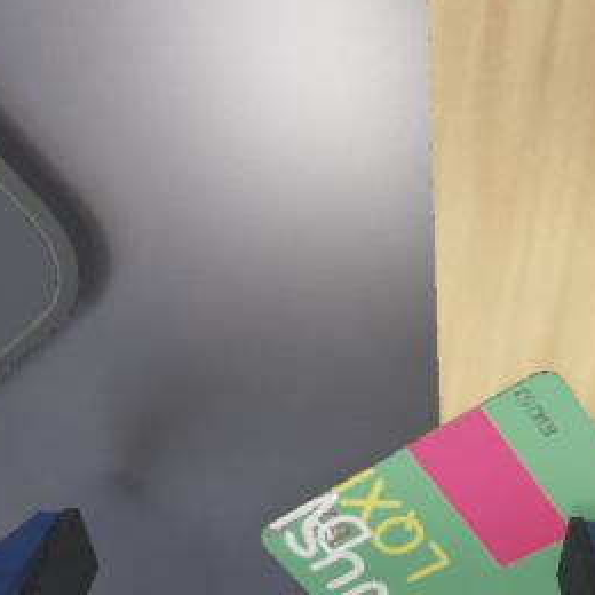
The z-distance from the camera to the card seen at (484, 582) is 0.104m.
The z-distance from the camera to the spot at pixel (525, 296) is 0.089m.
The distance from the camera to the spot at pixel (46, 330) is 0.097m.
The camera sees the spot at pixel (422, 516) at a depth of 0.102m.
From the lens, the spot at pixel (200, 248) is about 0.096m away.
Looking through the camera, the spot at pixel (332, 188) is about 0.090m away.
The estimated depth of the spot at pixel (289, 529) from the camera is 0.108m.
